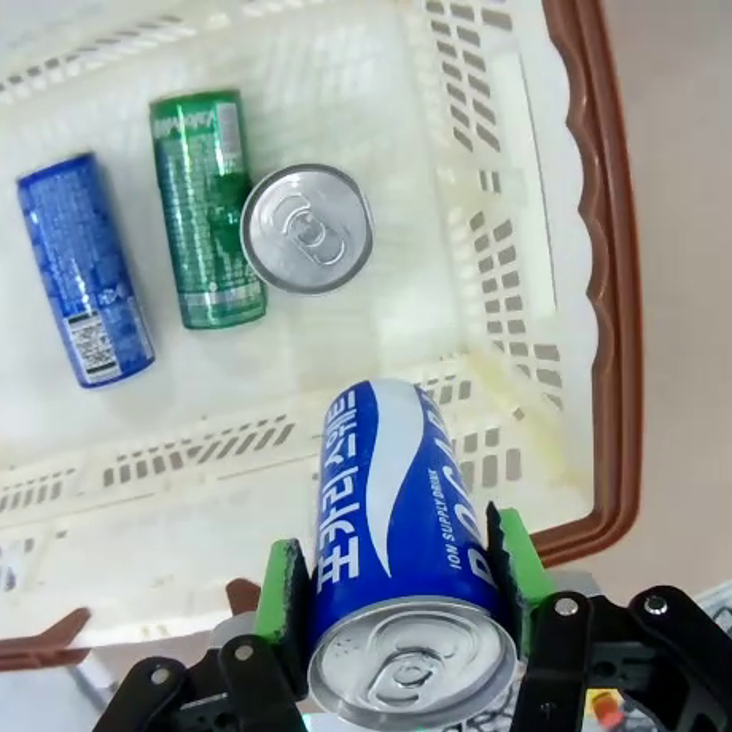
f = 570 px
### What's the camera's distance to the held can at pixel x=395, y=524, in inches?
Approximately 5.2 in

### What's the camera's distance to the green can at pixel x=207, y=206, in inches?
Approximately 10.9 in

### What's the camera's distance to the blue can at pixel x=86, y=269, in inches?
Approximately 11.0 in

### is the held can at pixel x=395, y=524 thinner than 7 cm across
Yes

